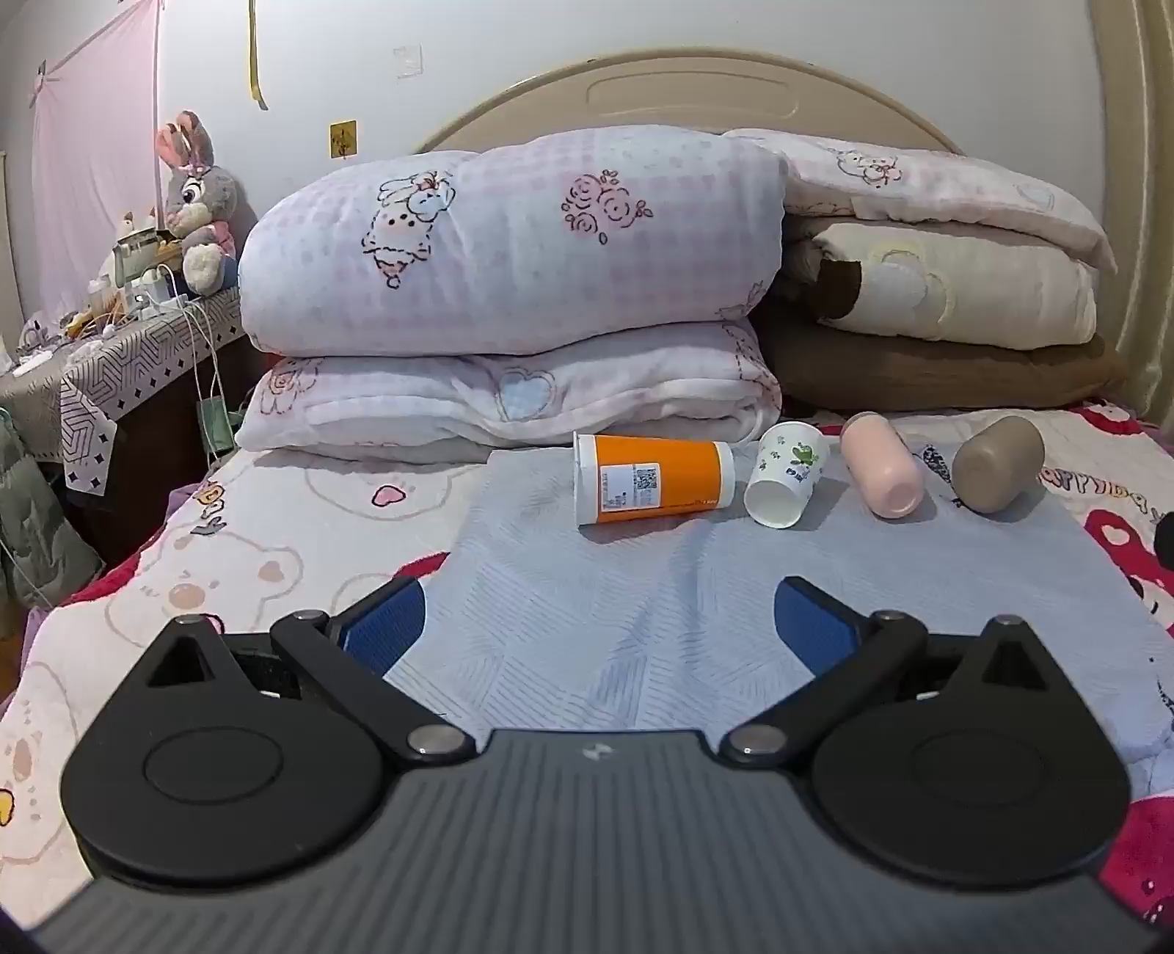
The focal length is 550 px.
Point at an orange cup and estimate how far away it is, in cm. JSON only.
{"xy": [625, 478], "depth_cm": 44.6}
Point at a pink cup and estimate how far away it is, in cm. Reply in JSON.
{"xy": [886, 475], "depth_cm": 43.5}
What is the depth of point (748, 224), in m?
0.497
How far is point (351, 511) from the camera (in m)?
0.551
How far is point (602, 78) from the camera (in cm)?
86.8
